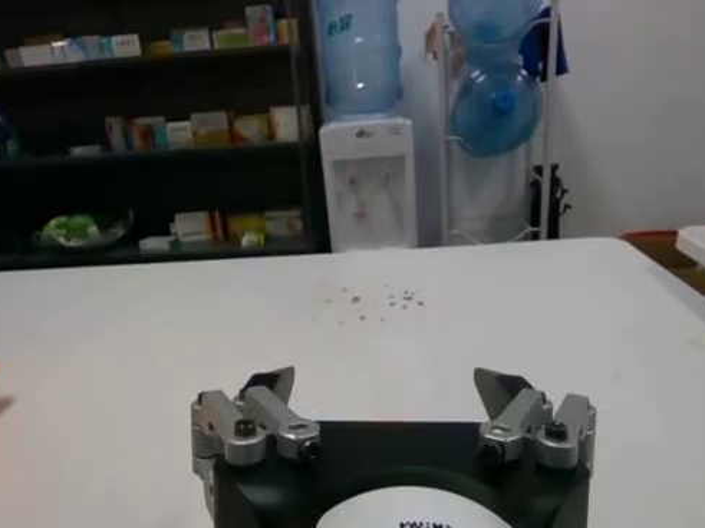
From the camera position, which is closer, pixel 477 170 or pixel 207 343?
pixel 207 343

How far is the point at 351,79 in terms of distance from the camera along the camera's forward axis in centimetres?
152.1

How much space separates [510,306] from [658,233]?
1774 mm

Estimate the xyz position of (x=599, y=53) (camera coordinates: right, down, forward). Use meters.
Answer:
(0.886, -0.753, 1.656)

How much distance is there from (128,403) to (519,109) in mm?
1283

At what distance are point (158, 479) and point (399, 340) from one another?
215 mm

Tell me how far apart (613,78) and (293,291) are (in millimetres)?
1688

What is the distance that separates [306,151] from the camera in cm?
167.8

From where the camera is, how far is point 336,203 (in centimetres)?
158.0

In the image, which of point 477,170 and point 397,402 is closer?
point 397,402

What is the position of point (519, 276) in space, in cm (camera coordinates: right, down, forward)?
(18.4, 1.3, 51.4)

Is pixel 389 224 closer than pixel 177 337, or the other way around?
pixel 177 337

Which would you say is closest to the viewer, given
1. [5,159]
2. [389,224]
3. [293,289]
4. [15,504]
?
[15,504]

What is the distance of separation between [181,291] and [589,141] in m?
1.712

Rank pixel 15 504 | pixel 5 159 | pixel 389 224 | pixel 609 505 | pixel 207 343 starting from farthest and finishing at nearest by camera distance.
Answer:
pixel 5 159 > pixel 389 224 > pixel 207 343 > pixel 15 504 > pixel 609 505

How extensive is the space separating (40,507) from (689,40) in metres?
2.121

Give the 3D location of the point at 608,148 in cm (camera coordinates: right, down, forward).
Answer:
(98.2, -44.3, 177.3)

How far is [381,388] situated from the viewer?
35.4 cm

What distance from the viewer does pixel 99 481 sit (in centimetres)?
29.4

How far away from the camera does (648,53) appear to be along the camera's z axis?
1.639 meters

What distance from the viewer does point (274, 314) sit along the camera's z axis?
0.485m

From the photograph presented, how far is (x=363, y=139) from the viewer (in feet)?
4.859

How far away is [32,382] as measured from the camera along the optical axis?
409 millimetres
